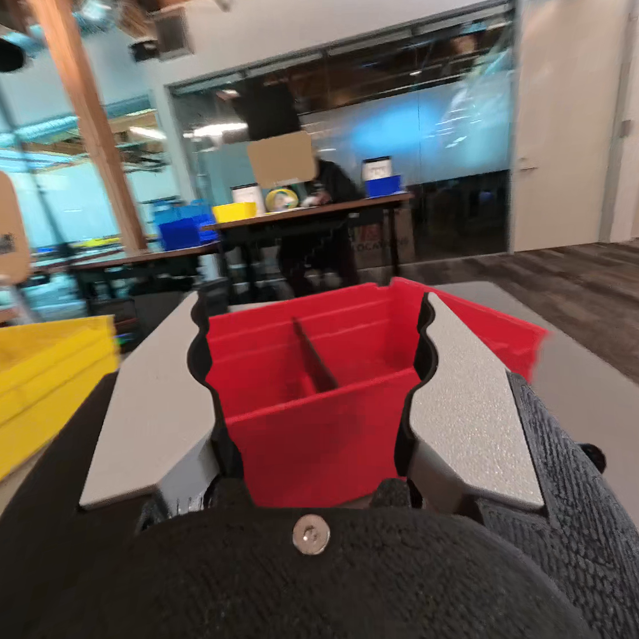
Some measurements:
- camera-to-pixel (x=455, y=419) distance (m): 0.07
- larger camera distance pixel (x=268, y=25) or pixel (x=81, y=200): pixel (x=81, y=200)
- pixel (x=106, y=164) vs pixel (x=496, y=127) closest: pixel (x=106, y=164)
